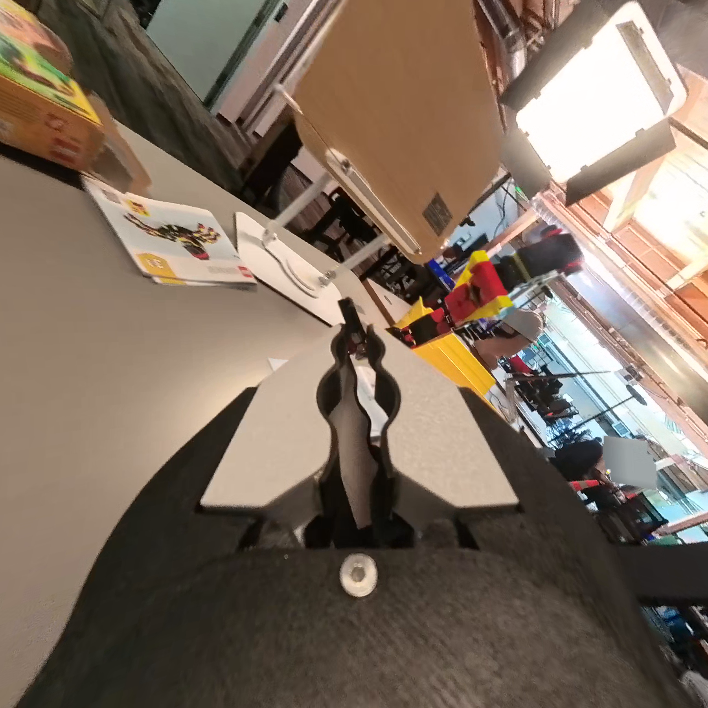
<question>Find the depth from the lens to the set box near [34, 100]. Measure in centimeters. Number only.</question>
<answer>22.1</answer>
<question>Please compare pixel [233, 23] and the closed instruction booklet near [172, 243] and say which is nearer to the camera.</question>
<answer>closed instruction booklet near [172, 243]</answer>
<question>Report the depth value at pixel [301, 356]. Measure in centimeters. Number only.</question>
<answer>11.1</answer>
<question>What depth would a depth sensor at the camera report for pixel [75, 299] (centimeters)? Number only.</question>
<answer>20.3</answer>
